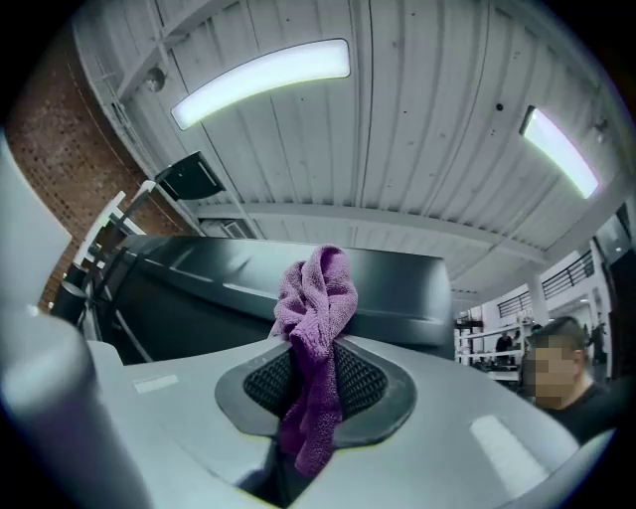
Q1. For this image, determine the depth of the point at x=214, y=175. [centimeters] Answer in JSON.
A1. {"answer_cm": 27.2}

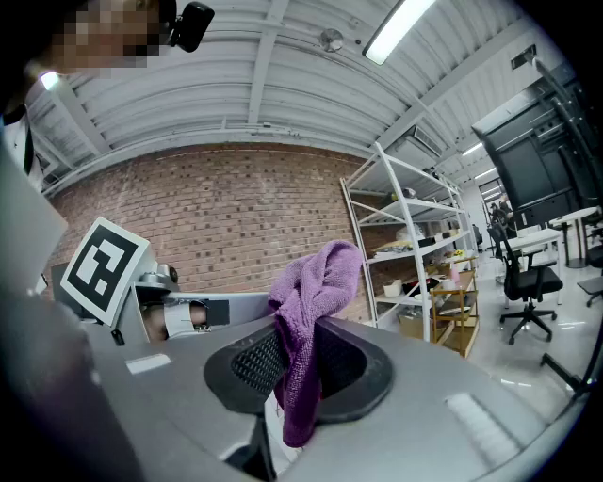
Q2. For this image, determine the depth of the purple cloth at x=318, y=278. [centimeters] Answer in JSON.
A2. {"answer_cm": 11.0}

